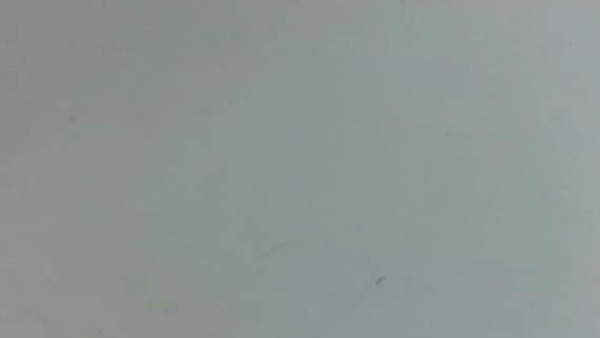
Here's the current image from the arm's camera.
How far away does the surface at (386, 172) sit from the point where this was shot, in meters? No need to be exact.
0.32 meters or so.
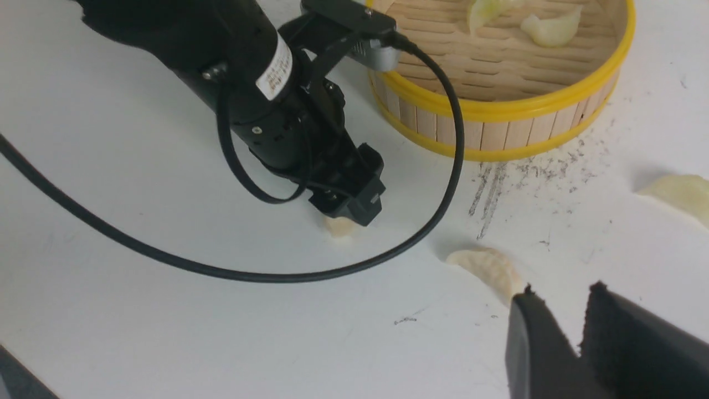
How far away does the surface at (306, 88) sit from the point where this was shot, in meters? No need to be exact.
0.29 meters or so.
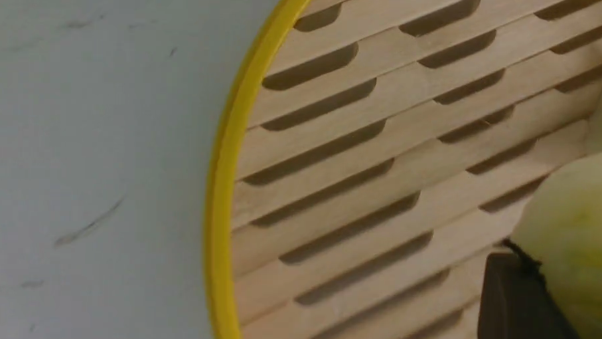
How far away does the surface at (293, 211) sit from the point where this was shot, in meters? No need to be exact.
0.20 meters or so.
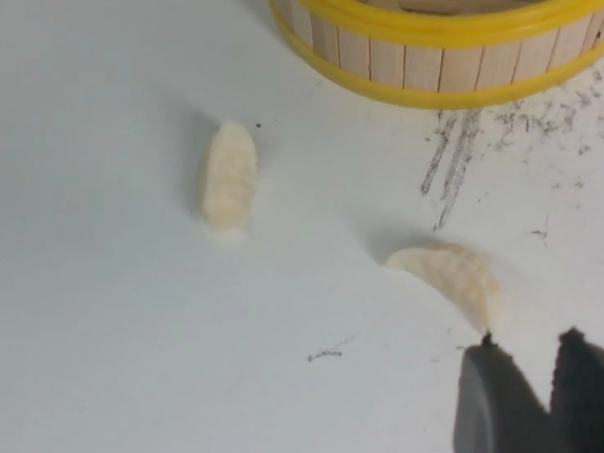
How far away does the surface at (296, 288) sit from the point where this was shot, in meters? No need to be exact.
0.38 meters or so.
